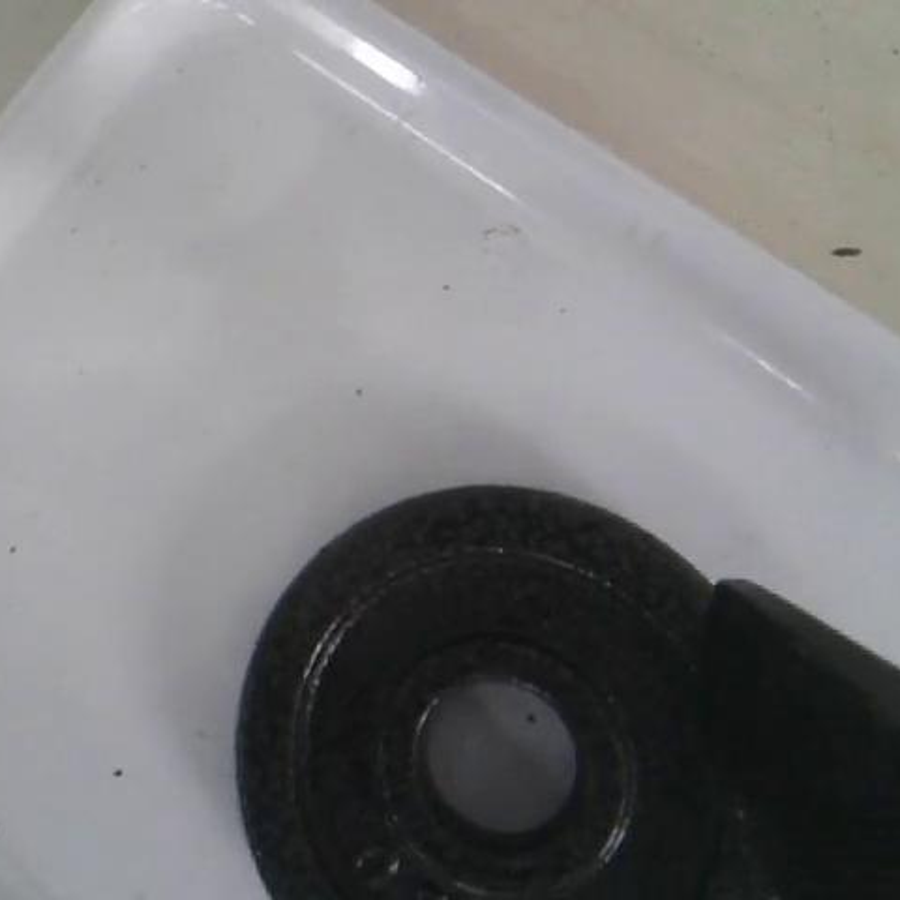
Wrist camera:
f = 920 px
To line the hand up with the black plate near [357, 677], how far left or right, and how far up or down in centimetres? Leave out the unit. Use signs: + is right and down.
=> (0.3, 2.6)
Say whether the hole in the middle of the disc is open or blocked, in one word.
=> Open
How far ahead, along the approach direction, is the black plate near [357, 677] from the gripper fingers in centimetres? Leave out the unit.
=> 3.4
How distant is the tray near [113, 284] from the gripper fingertips in centimetres? Leave out the unit.
=> 11.3
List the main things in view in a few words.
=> White tray, black ring-shaped disc, dark angular object, beige surface
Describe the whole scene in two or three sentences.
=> A black, speckled, ring-shaped disc with a hole in its center rests on a glossy white tray with raised edges. A dark, angular object, possibly part of a gripper, comes in from the right and overlaps the disc. The tray sits on a pale beige surface, and small dark specks are scattered around.
